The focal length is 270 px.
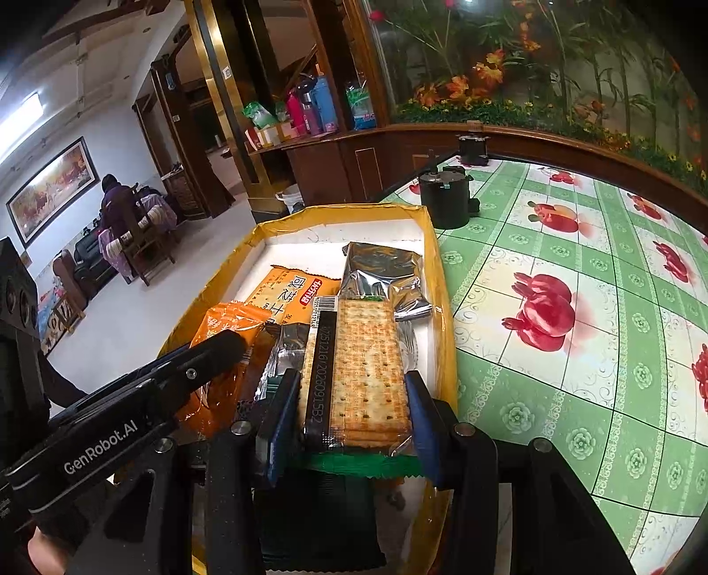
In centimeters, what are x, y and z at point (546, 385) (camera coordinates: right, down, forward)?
(12.4, 5.1, 13.4)

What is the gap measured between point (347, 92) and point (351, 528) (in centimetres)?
157.6

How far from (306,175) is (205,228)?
214.7cm

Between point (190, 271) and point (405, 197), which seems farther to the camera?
point (190, 271)

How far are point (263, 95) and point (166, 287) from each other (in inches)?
72.31

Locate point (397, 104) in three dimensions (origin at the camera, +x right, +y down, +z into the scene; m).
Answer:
(0.240, -1.009, 1.076)

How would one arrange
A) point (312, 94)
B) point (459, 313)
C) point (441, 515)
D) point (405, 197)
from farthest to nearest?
point (312, 94)
point (405, 197)
point (459, 313)
point (441, 515)

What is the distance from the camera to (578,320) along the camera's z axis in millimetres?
157

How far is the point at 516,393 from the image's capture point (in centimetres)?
13.8

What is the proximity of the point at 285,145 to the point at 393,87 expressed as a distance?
0.70 meters

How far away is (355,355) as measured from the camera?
4.65 inches

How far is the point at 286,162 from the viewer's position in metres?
1.83

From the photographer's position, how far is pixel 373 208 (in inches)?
9.85

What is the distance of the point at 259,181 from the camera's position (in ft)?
6.18

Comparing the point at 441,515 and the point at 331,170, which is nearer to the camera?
the point at 441,515

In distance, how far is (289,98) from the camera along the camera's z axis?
4.665 ft

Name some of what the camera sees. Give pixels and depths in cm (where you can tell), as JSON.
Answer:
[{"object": "desk", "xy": [575, 398]}, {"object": "silver wrapper", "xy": [381, 274], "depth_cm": 19.2}, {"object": "box", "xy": [438, 283], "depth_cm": 16.0}, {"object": "orange biscuit bag", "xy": [292, 292], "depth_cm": 21.3}, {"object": "orange snack packet", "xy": [230, 323]}]

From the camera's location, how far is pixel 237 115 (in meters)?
1.49
